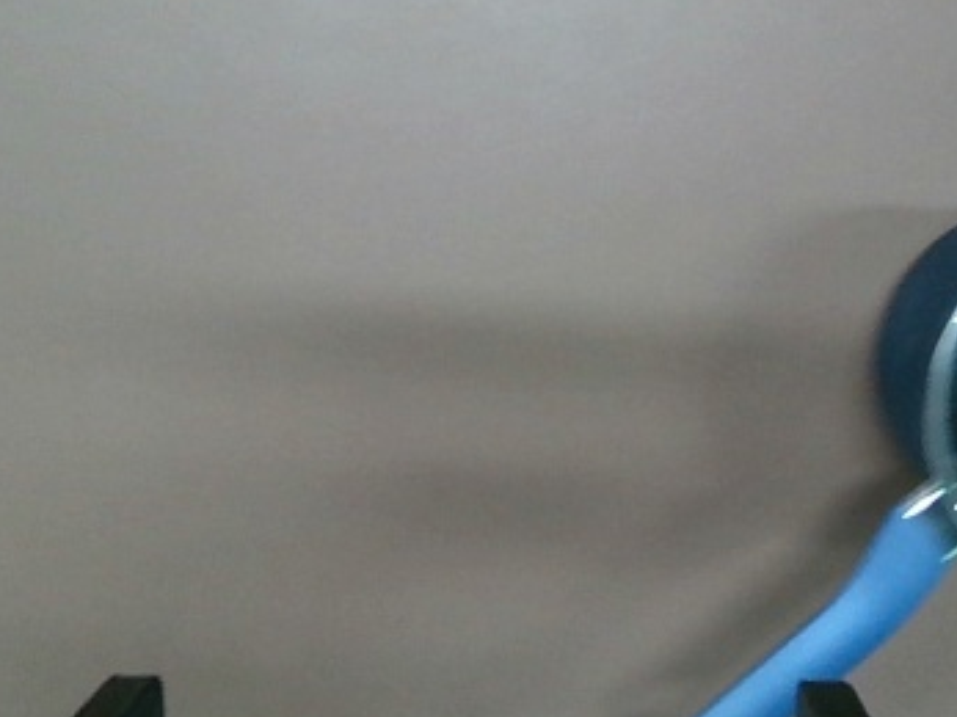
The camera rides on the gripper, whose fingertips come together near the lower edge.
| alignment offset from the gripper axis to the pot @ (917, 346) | Right by 170 mm and up by 13 mm. |
